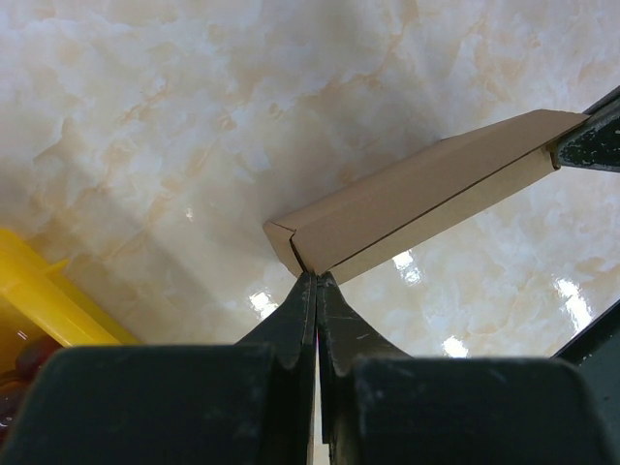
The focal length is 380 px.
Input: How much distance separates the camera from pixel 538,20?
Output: 0.259 m.
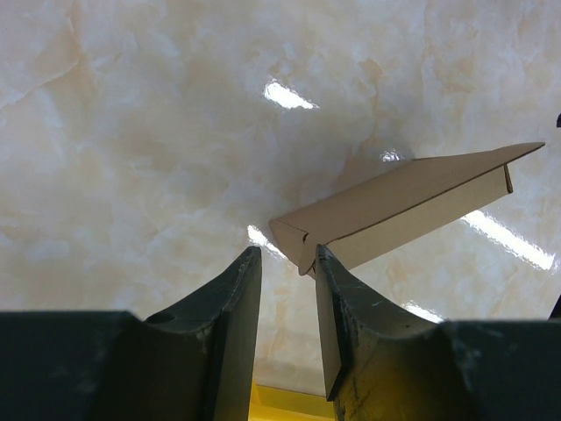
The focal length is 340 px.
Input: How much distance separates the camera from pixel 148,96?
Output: 0.223 m.
